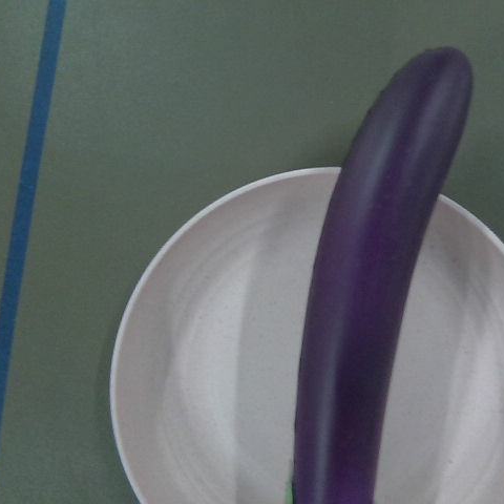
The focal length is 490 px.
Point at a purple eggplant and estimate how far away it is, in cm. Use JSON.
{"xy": [406, 139], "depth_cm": 16.5}
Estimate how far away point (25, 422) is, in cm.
26.0
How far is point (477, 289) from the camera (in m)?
0.225
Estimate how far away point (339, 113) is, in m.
0.247
